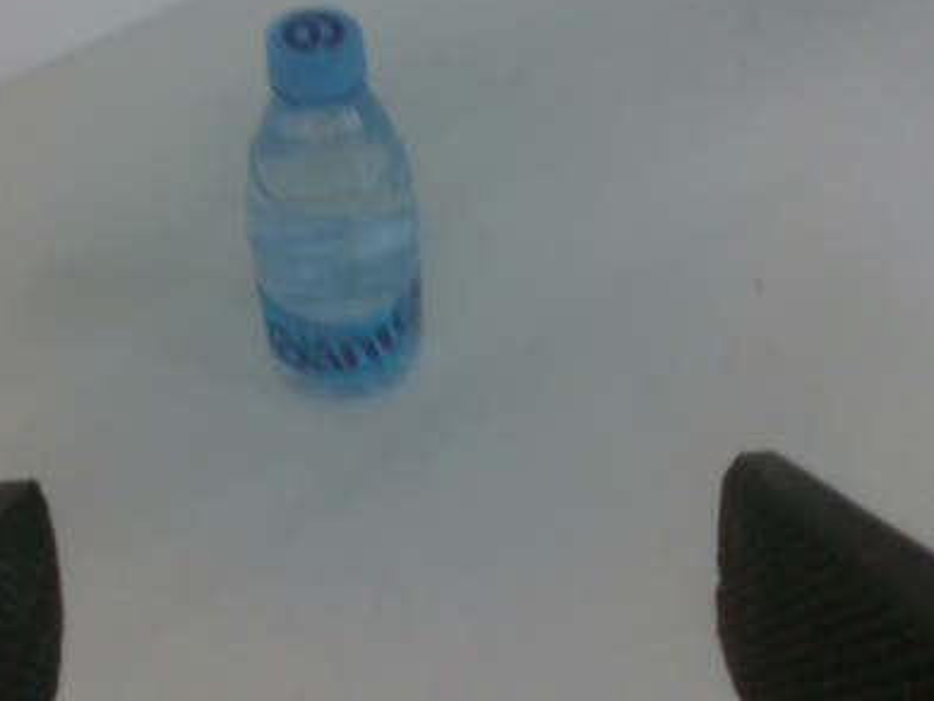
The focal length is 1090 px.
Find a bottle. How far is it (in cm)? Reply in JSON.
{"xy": [332, 198], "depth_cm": 33.6}
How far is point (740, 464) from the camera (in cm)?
11.6
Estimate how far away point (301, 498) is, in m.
0.413
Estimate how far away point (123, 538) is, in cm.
40.7
